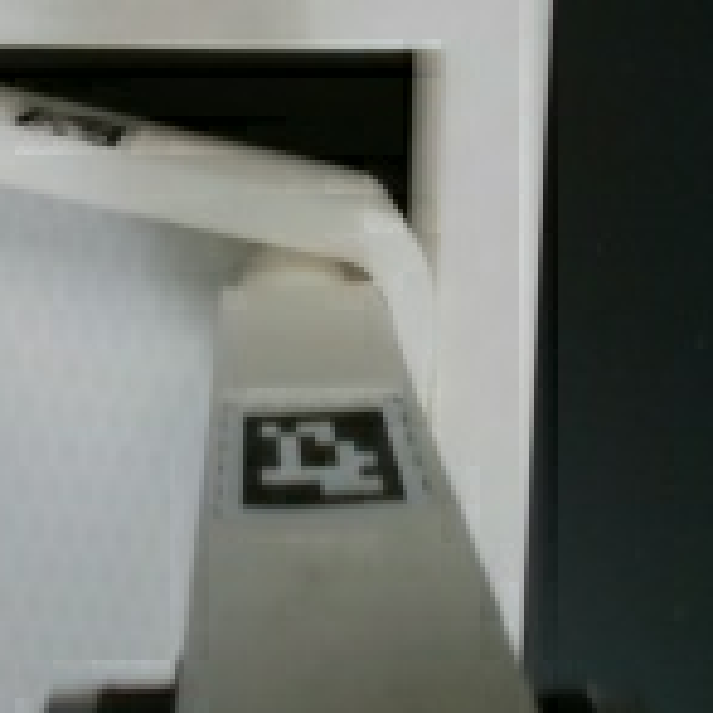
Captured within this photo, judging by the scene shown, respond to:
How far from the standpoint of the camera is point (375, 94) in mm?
178

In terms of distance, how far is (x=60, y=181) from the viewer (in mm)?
147

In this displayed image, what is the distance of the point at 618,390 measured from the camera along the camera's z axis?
0.646 ft

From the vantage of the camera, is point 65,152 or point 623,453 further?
point 623,453

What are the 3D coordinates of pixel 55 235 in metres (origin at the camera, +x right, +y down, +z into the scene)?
(-0.069, -0.016, 0.171)

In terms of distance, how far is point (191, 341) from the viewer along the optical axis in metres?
0.178

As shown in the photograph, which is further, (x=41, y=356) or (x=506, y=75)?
(x=41, y=356)

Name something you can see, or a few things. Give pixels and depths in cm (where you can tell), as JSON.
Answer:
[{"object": "tabletop", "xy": [36, 366], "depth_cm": 17.5}, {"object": "held leg", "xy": [337, 535]}]

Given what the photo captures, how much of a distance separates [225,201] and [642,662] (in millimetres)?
132

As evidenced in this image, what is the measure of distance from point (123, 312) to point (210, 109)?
0.110 feet

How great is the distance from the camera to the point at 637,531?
0.203m

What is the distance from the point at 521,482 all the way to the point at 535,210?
0.105 ft

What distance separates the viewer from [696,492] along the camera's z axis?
203mm

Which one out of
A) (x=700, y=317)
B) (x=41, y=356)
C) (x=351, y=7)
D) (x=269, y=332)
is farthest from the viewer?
(x=700, y=317)

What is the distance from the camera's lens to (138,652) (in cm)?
18.7

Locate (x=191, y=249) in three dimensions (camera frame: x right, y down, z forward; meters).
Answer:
(-0.038, -0.014, 0.175)

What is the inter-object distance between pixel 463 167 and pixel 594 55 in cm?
5.0

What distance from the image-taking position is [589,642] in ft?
0.676
